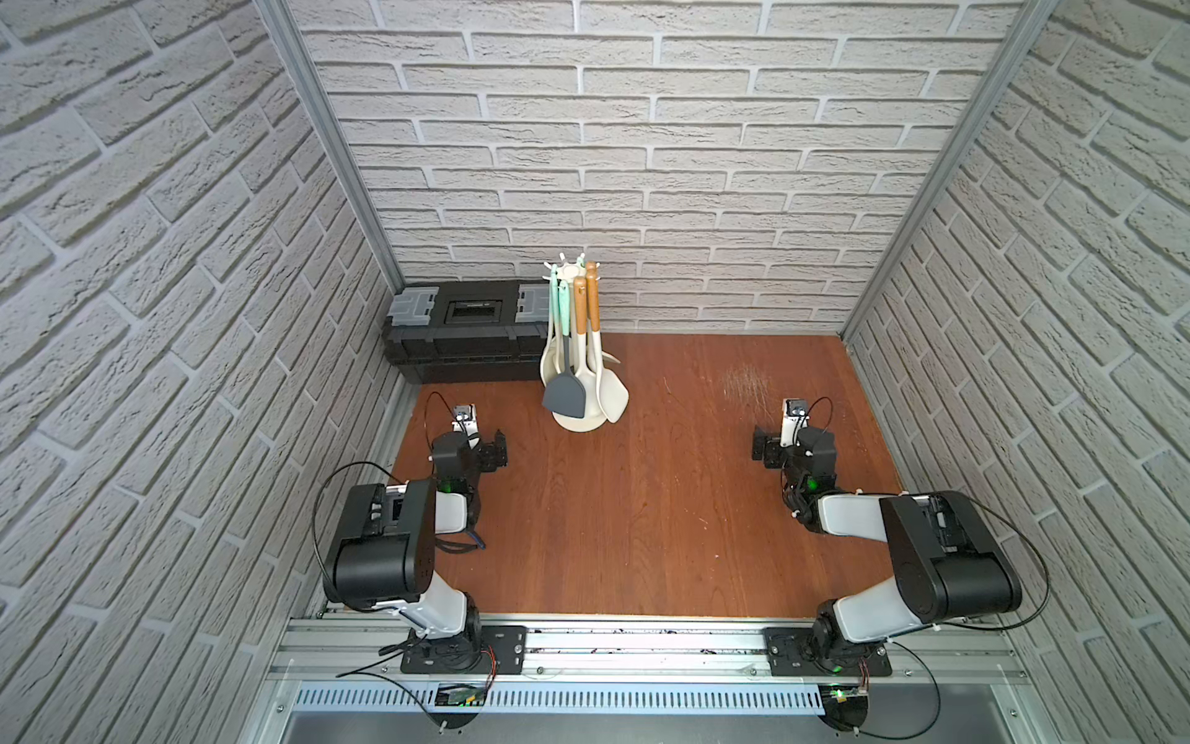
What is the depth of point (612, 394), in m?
0.964
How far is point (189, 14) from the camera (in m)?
0.575
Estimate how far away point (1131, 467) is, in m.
0.580
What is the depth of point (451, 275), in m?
1.130
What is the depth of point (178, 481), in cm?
56.8
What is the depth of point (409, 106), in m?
0.832
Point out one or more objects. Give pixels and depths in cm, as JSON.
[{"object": "black plastic toolbox", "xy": [434, 332], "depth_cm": 98.5}]
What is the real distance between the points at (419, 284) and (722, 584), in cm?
97.8
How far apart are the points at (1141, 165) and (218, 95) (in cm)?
121.2
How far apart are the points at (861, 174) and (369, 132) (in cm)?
98.9
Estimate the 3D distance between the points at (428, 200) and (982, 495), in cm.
123.8
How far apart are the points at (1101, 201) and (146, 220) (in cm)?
121.2
